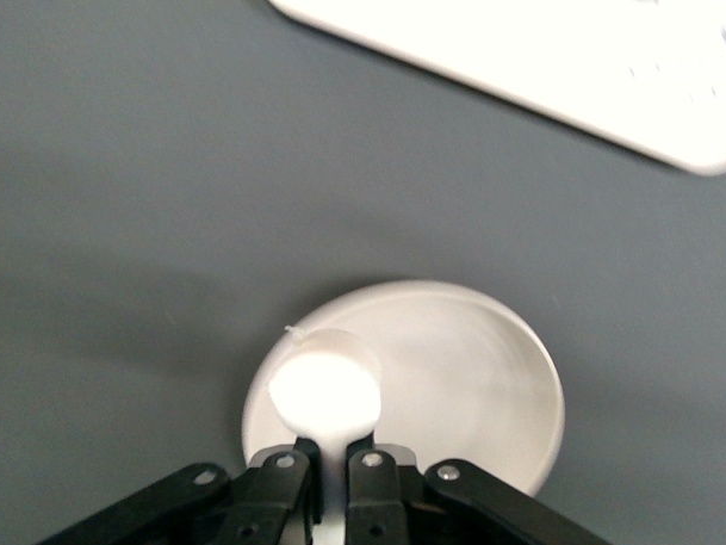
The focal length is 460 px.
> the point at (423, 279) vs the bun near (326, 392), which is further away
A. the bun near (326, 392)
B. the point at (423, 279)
B.
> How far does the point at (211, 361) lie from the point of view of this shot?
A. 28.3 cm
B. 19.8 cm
A.
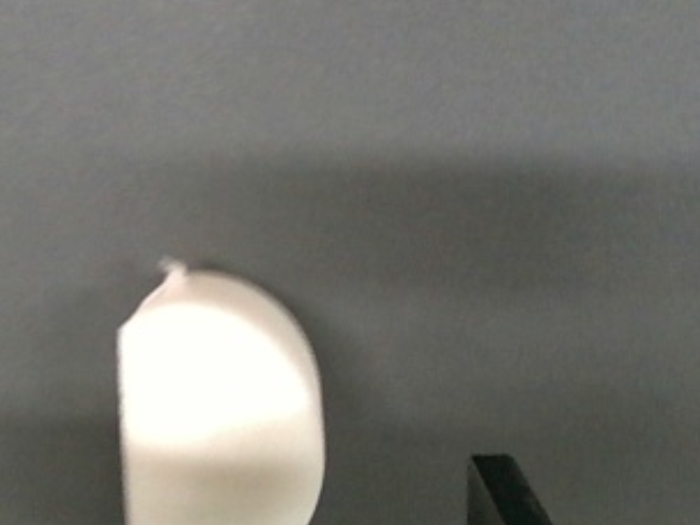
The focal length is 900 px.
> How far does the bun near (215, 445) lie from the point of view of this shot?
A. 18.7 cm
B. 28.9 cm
A.
